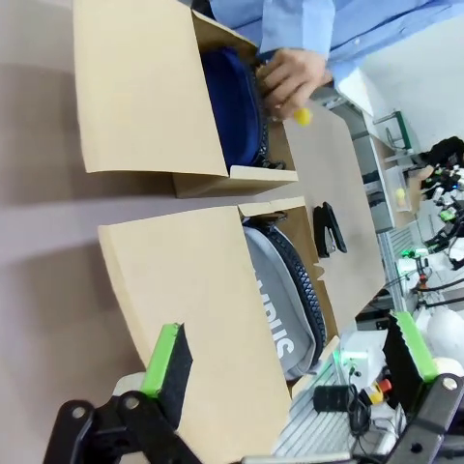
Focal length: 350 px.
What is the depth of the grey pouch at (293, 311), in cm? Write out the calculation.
Real size ≈ 19.6 cm
Edges: (268, 223), (310, 370)
Size in pixels = sqrt((310 - 268)^2 + (370 - 223)^2) = 153 px
Depth = focal length * real size / size in pixels = 350 * 19.6 / 153 = 44.8 cm
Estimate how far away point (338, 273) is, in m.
0.819
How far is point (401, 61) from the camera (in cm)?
268.2
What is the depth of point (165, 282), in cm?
25.5
